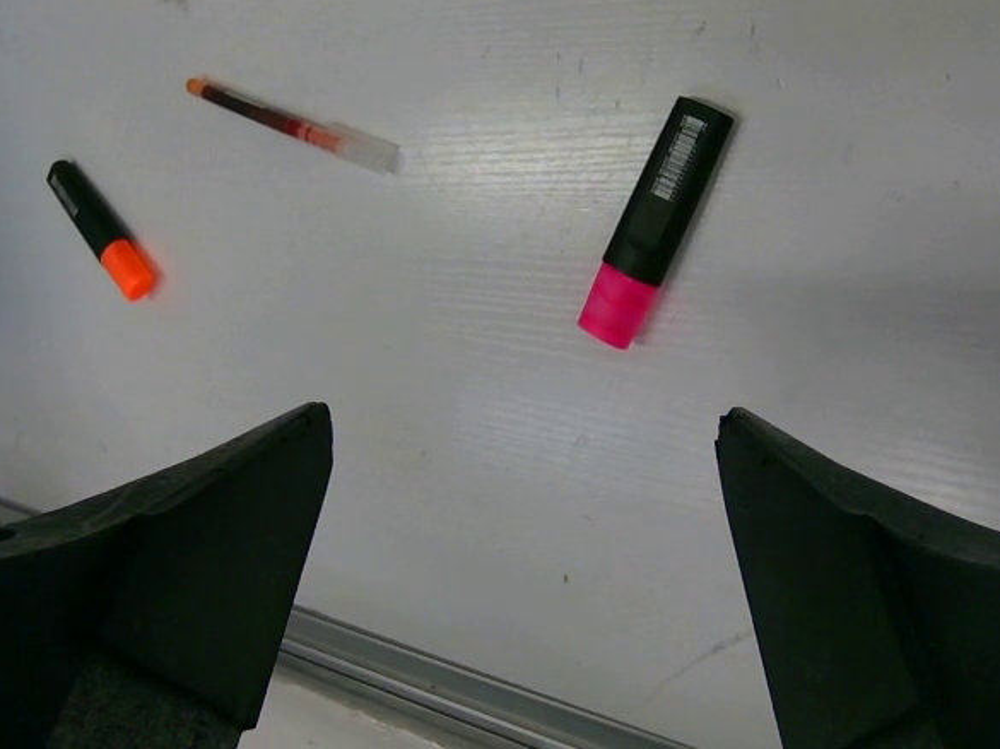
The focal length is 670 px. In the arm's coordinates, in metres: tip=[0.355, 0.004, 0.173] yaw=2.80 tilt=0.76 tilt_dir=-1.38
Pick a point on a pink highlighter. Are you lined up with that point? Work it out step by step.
Pink highlighter: pixel (638, 260)
Where the gripper would land if lowered vertically: (696, 301)
Gap right in the image ≈ -0.021 m
Gap up in the image ≈ 0.018 m
Image right, in the arm's axes = (cos(yaw), sin(yaw)) = (cos(2.80), sin(2.80)) = (-0.942, 0.335)
Image up, in the arm's axes = (-sin(yaw), cos(yaw)) = (-0.335, -0.942)
Move = gap right · image right + gap up · image up = -0.021 · (-0.942, 0.335) + 0.018 · (-0.335, -0.942) = (0.014, -0.024) m
New position = tip + move = (0.355, 0.004) + (0.014, -0.024) = (0.369, -0.020) m
Length of the move = √(0.014² + (-0.024)²) = 0.028 m
Lined up (within 0.02 m)? 0.028 ≥ 0.02, so no
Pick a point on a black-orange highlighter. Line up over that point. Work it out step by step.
Black-orange highlighter: pixel (101, 228)
Where the gripper would land if lowered vertically: (696, 301)
Gap right in the image ≈ -0.384 m
Gap up in the image ≈ 0.020 m
Image right, in the arm's axes = (cos(yaw), sin(yaw)) = (cos(2.80), sin(2.80)) = (-0.942, 0.335)
Image up, in the arm's axes = (-sin(yaw), cos(yaw)) = (-0.335, -0.942)
Move = gap right · image right + gap up · image up = -0.384 · (-0.942, 0.335) + 0.020 · (-0.335, -0.942) = (0.355, -0.147) m
New position = tip + move = (0.355, 0.004) + (0.355, -0.147) = (0.710, -0.143) m
Length of the move = √(0.355² + (-0.147)²) = 0.384 m
Lined up before moving (within 0.02 m)? 0.384 ≥ 0.02, so no
